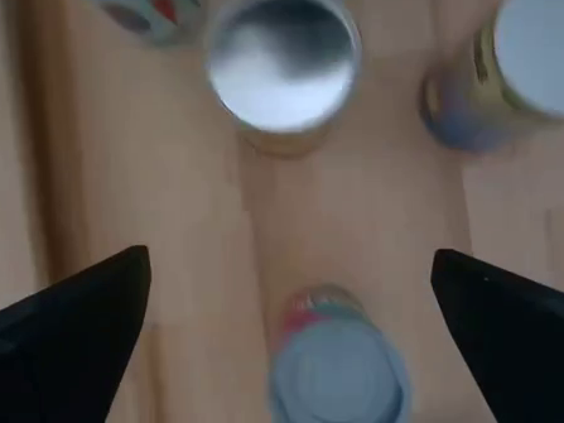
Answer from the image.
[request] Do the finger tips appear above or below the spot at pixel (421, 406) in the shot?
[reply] Above
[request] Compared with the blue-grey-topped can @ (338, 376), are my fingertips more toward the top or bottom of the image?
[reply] Top
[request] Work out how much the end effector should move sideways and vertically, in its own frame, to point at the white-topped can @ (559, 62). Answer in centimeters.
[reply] 11.4 right, 5.1 up
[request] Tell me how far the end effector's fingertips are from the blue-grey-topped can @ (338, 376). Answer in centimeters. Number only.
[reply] 11.0
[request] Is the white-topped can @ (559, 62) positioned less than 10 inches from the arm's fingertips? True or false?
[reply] True
